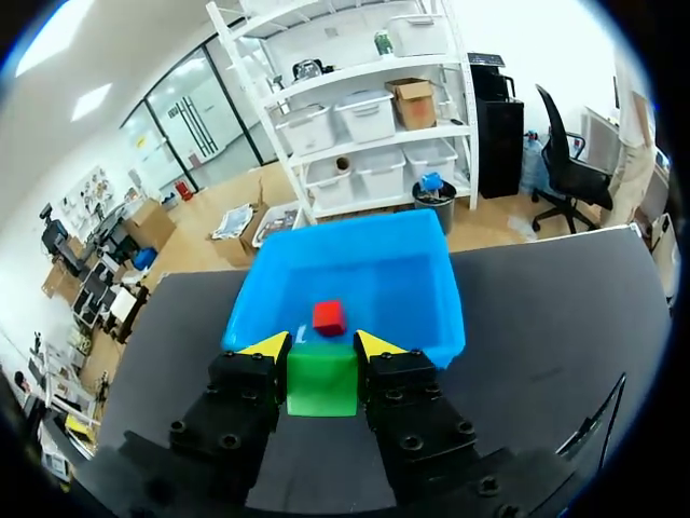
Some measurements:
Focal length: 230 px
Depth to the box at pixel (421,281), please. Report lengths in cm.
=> 25.9 cm from the camera.
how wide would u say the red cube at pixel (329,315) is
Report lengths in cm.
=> 3.3 cm
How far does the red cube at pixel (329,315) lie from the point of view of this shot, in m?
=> I'd say 0.237 m.
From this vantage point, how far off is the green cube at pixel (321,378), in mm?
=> Roughly 90 mm from the viewpoint.
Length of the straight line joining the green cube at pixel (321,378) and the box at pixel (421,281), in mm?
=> It's about 203 mm.
